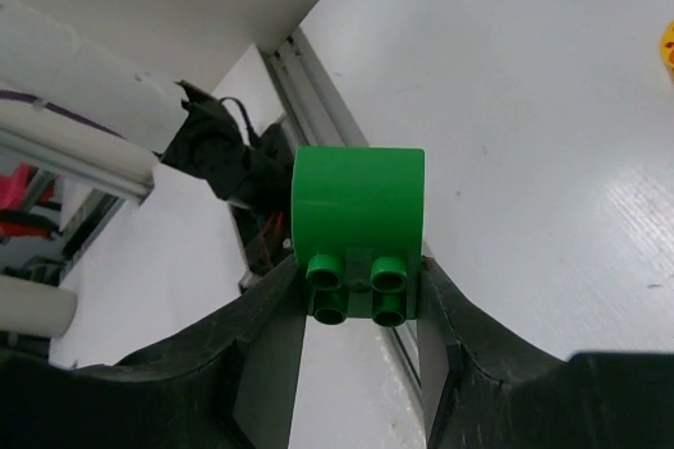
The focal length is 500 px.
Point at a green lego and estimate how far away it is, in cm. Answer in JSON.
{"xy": [357, 196], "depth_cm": 11.9}
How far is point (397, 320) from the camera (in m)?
0.137
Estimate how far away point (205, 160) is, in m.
0.462
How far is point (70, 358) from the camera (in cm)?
76.4
